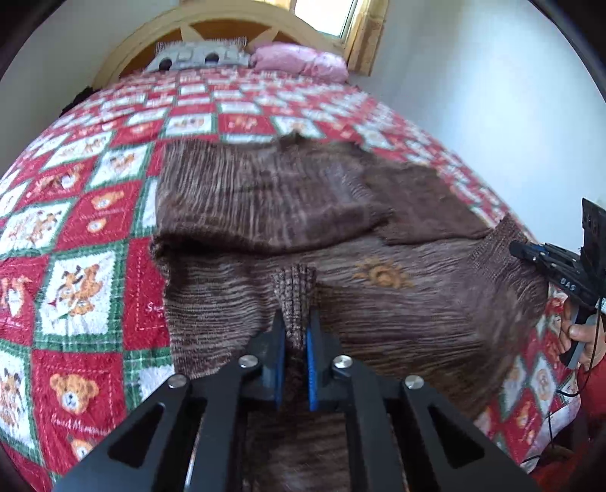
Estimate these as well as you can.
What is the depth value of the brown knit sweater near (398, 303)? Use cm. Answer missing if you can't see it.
16.1

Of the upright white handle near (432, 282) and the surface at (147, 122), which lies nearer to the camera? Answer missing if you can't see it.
missing

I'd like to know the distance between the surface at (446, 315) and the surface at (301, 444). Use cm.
15.1

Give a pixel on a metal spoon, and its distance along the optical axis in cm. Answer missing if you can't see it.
missing

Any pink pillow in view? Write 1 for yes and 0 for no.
1

